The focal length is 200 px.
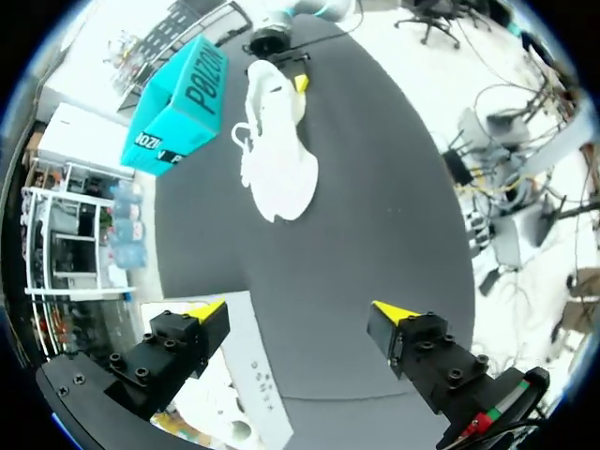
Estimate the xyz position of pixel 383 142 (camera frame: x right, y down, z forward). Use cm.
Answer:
(13.6, -14.4, 28.1)

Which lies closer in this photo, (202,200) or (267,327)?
(267,327)

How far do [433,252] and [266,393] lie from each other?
373 millimetres

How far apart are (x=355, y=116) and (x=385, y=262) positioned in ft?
0.822

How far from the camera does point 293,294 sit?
310 millimetres

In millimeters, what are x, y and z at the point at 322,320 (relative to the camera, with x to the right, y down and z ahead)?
(35, 142, 289)

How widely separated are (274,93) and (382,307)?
1.256 feet

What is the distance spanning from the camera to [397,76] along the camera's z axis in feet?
3.175

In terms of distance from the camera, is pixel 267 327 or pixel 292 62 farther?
pixel 292 62

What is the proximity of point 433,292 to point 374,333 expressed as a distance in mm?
212

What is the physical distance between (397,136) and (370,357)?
362mm

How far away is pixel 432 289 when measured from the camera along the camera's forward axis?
0.777ft

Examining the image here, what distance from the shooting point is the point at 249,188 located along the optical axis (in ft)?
1.177

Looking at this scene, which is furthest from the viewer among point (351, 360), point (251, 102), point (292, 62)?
point (292, 62)

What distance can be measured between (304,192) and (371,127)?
0.167m

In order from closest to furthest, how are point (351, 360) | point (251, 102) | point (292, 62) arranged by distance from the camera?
point (351, 360) < point (251, 102) < point (292, 62)

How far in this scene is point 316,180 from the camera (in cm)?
30.4

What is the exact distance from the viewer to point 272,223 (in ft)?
1.098

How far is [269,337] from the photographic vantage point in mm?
316

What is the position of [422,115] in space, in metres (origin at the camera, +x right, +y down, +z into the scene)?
(0.752, -0.708, 0.904)

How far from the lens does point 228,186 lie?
379 mm

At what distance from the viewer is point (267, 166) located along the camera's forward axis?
263 millimetres

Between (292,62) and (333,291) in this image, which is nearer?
(333,291)
